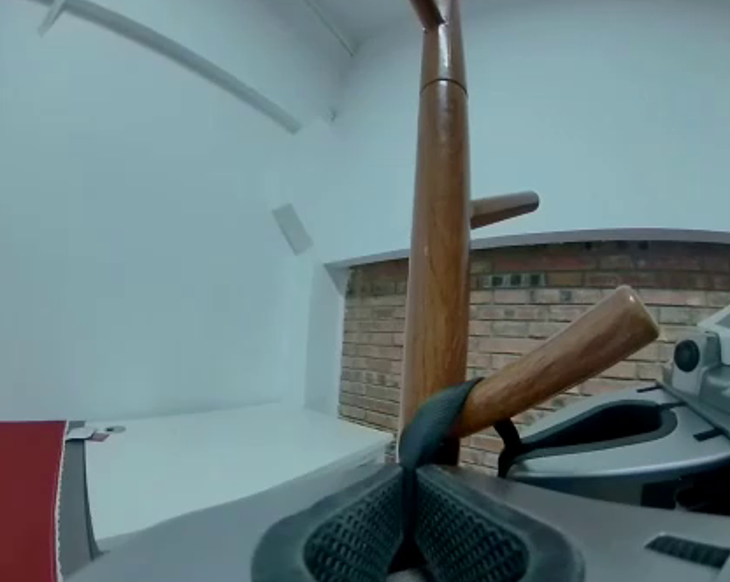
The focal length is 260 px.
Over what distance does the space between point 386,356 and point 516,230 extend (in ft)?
2.337

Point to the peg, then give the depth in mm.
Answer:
(565, 354), 78 mm

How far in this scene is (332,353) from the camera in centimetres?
125.1

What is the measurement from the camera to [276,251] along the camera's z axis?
1.219 m

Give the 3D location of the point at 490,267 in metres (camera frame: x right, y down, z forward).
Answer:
(0.458, -0.098, 0.917)

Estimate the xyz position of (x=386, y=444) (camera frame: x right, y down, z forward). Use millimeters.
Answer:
(62, 507, 783)

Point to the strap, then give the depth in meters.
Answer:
(434, 419), 0.099 meters

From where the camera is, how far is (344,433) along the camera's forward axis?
806 millimetres

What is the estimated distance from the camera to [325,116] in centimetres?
144.7

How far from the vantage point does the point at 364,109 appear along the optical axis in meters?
1.358

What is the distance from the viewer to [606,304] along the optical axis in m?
0.066

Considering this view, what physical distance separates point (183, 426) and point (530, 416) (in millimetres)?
1150

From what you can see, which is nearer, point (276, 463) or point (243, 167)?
point (276, 463)

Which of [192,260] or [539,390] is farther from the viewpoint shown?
[192,260]

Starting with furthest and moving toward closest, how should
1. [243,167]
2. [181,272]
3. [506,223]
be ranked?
1. [243,167]
2. [181,272]
3. [506,223]

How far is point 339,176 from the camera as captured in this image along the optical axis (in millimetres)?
1342

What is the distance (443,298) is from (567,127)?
3.410 feet

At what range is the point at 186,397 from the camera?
858 millimetres

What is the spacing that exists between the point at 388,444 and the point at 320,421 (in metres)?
0.290
